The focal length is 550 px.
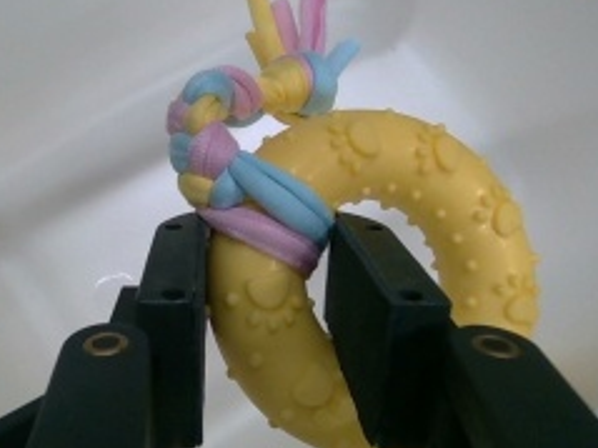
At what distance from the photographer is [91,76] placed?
221mm

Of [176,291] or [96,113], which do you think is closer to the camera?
[176,291]

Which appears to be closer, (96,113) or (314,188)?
(314,188)

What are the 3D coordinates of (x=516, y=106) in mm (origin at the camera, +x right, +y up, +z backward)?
(99, 54, -269)

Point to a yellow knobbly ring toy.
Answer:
(429, 173)

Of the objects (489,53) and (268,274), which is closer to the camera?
(268,274)

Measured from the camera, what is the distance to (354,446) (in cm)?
9.0

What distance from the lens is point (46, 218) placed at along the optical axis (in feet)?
0.728

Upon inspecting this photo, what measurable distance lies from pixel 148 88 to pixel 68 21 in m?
0.058

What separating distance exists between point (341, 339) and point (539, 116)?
0.209m

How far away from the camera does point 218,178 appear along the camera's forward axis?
8.5cm

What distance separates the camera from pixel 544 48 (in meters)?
0.246

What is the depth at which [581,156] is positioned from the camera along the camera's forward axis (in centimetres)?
25.3

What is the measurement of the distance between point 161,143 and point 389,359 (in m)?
0.197

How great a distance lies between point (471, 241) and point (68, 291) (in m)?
0.177

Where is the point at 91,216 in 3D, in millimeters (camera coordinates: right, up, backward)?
(-92, 3, -230)

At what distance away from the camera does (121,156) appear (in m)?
0.240

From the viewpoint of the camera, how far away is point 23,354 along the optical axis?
0.681ft
